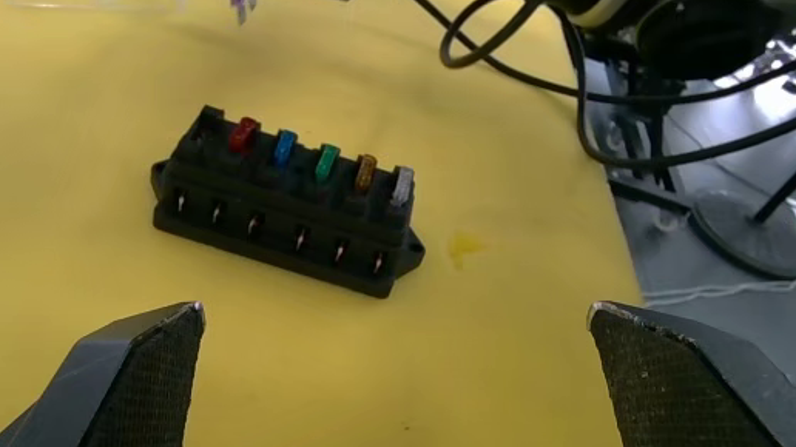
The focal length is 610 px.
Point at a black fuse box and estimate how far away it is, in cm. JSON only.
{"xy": [241, 190], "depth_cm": 22.6}
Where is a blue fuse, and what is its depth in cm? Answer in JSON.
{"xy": [286, 141], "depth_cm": 23.5}
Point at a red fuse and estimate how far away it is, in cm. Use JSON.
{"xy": [241, 137], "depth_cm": 22.9}
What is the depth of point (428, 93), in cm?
36.3
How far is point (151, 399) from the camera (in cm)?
7.9
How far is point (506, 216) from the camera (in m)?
0.296
